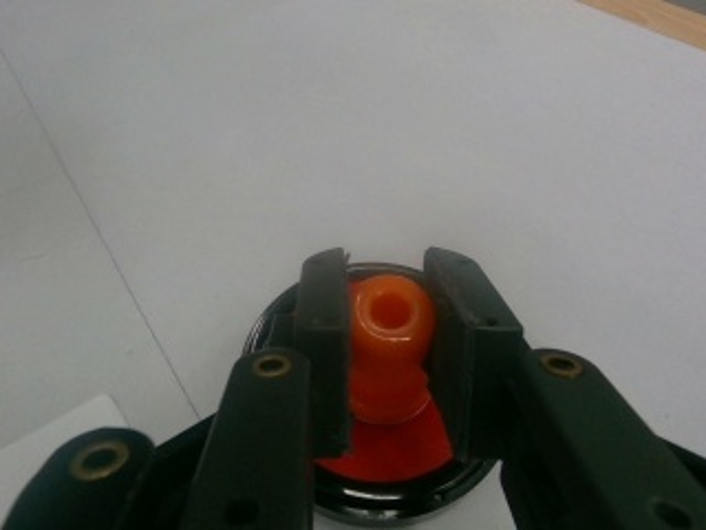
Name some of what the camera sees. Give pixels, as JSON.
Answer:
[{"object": "red dish", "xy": [407, 458]}]

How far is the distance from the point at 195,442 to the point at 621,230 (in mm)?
159

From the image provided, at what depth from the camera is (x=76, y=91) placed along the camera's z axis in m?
0.223

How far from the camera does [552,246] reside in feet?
0.537

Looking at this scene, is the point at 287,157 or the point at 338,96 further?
the point at 338,96

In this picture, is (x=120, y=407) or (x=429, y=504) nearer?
(x=429, y=504)

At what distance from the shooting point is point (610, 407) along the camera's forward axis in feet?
0.201

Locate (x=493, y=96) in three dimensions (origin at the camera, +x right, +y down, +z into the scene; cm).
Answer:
(6.5, -7.8, 22.3)

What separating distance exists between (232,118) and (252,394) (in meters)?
0.173

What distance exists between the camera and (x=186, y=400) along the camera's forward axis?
127 millimetres

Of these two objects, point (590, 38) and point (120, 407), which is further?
point (590, 38)

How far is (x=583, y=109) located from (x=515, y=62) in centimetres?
4.7

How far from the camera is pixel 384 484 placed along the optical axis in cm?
10.2

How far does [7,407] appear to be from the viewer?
12.5cm

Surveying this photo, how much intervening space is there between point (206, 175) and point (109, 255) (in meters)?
0.048

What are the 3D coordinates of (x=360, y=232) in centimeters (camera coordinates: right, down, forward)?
(0.3, -1.1, 16.7)

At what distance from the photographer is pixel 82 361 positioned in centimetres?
13.4

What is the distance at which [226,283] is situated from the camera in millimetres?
153
